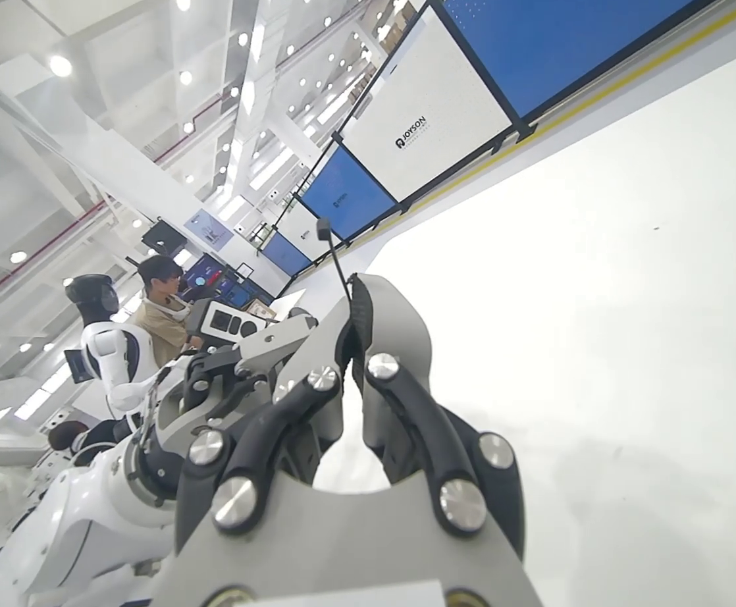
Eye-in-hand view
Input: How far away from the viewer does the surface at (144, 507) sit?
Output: Somewhere near 21 cm.
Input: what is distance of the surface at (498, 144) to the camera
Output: Somewhere near 199 cm.
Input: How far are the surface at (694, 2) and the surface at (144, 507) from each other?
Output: Around 230 cm, point to point.
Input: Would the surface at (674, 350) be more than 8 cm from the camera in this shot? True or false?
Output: True
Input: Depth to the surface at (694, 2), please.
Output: Its depth is about 115 cm.
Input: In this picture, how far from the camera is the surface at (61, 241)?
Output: The camera is 390 cm from the surface at (61, 241).
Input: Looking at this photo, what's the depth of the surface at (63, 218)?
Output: The surface at (63, 218) sits about 393 cm away.
